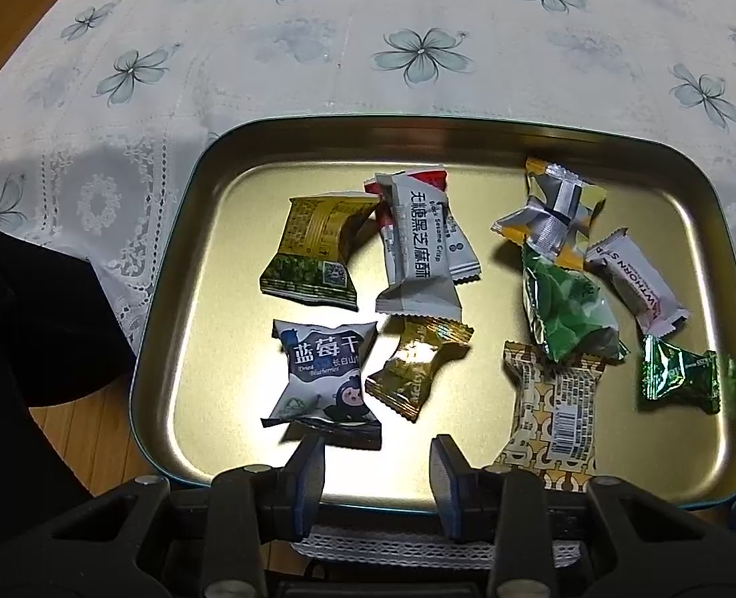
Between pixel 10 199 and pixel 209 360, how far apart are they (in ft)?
0.954

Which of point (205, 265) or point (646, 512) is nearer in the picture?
point (646, 512)

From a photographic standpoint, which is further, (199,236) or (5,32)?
(5,32)

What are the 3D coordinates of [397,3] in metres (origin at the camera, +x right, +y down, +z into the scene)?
(0.025, -0.270, 0.396)

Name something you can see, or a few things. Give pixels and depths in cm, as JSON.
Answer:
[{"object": "blueberry packet", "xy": [321, 376], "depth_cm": 21.5}]

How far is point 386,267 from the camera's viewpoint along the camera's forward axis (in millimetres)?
262

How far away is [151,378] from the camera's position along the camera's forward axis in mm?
226

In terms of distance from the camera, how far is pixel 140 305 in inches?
12.27

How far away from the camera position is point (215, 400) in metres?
0.237

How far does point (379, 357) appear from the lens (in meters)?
0.246

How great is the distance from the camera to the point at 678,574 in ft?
0.177

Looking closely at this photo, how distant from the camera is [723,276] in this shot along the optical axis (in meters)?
0.233

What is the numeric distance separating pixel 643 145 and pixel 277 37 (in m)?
0.298

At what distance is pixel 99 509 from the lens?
0.262ft

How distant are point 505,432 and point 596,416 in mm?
49

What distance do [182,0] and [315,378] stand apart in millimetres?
449

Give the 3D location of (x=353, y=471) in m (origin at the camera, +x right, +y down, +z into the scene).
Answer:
(-0.007, 0.080, 0.223)

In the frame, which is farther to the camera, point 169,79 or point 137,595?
point 169,79
